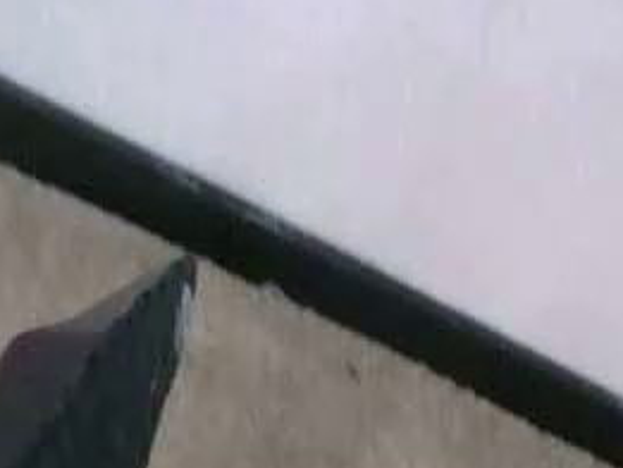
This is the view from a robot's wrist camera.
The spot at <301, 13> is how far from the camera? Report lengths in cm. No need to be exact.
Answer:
Roughly 50 centimeters.
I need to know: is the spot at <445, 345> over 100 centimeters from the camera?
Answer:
No.
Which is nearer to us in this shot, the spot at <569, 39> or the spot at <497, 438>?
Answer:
The spot at <569, 39>.
